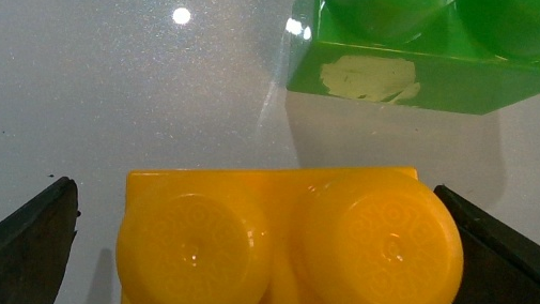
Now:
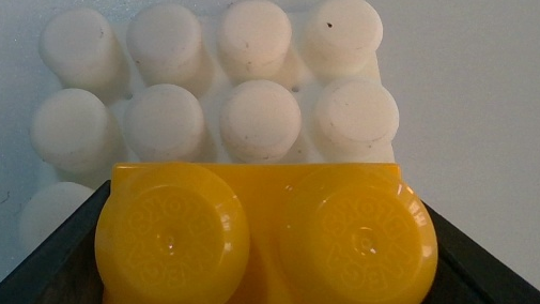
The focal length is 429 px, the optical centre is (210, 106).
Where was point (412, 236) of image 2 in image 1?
on the gripper
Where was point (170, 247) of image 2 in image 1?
moved
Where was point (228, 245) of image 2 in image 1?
moved
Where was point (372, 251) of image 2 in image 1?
moved
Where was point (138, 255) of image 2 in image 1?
moved
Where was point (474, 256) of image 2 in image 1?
on the gripper
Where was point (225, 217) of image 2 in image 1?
moved
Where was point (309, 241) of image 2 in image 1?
moved
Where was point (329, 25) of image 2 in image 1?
out of view
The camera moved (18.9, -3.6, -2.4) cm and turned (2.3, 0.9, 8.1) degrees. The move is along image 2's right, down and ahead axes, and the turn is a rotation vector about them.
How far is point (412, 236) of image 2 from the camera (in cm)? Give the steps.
Same point in image 1: it moves with the camera, so can't triangulate
Estimated depth ≈ 6.9 cm
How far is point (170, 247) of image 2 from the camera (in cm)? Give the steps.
Same point in image 1: it moved, so can't triangulate
Estimated depth ≈ 6.9 cm
